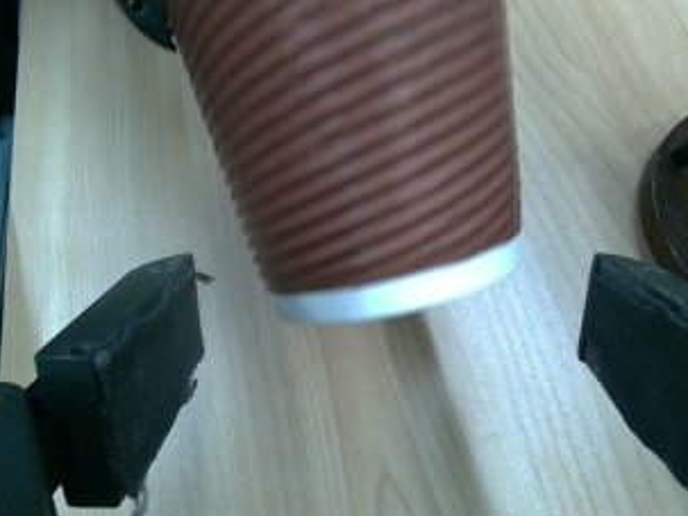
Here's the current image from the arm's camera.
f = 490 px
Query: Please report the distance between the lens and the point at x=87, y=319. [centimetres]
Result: 7 cm
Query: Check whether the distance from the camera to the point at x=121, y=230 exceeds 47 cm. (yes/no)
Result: no
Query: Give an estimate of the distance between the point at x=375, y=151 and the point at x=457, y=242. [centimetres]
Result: 2 cm
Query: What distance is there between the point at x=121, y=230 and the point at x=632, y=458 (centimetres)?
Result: 20 cm
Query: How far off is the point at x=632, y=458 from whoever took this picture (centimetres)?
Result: 15 cm
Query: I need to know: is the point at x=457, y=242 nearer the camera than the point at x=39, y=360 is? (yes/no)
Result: no
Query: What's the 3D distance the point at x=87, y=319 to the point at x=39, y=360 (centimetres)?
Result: 1 cm
